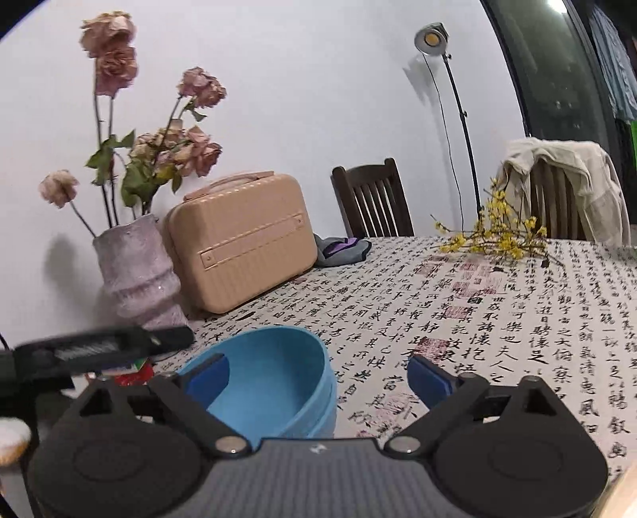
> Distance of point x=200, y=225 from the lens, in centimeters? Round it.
52 centimeters.
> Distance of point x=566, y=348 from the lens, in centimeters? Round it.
25 centimeters.
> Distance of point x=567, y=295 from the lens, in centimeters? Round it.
34 centimeters.
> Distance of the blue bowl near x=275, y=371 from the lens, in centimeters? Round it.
29 centimeters.
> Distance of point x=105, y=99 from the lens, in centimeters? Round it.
44 centimeters.
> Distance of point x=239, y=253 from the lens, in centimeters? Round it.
59 centimeters.
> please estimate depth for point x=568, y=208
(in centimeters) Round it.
88 centimeters.
